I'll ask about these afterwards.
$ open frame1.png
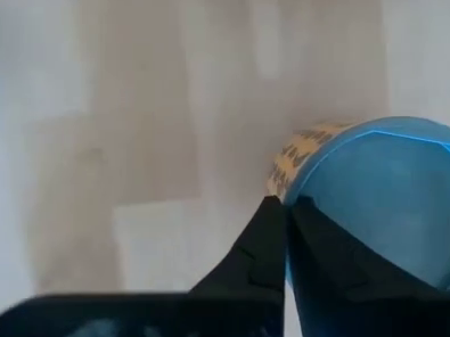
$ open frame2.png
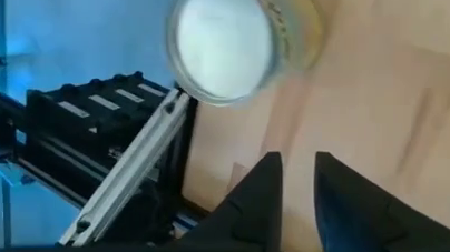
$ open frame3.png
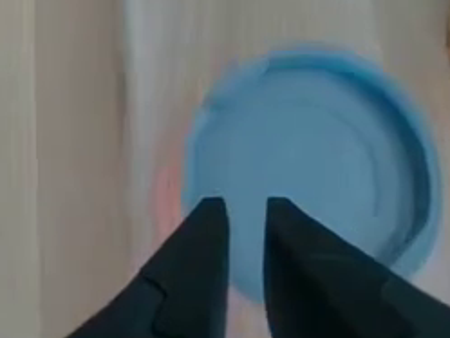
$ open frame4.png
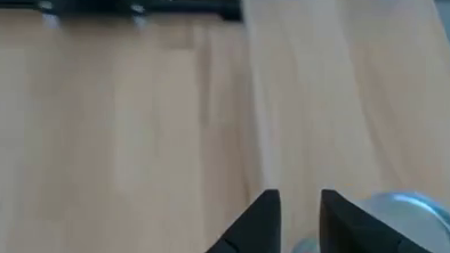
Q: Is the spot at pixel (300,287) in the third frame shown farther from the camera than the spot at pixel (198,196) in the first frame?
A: no
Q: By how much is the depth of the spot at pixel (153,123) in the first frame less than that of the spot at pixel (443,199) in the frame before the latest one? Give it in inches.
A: 1.2 inches
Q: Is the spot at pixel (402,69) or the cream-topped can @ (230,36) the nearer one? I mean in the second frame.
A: the cream-topped can @ (230,36)
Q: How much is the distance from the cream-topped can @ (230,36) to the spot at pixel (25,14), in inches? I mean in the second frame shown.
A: 76.3 inches
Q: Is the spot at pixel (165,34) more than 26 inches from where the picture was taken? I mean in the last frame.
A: no
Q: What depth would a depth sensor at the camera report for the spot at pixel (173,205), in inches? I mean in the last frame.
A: 15.7 inches
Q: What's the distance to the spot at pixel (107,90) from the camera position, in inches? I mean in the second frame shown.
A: 20.6 inches
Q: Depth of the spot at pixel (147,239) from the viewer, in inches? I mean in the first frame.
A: 7.4 inches
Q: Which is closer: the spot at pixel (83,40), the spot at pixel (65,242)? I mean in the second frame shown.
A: the spot at pixel (65,242)
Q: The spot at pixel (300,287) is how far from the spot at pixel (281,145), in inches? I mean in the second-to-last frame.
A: 4.1 inches
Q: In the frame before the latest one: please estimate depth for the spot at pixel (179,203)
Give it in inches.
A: 7.3 inches
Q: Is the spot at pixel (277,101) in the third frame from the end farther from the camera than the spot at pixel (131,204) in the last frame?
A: no
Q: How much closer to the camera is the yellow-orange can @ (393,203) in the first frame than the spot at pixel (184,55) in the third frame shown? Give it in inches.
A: 2.9 inches
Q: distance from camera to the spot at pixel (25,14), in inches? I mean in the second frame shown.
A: 70.8 inches
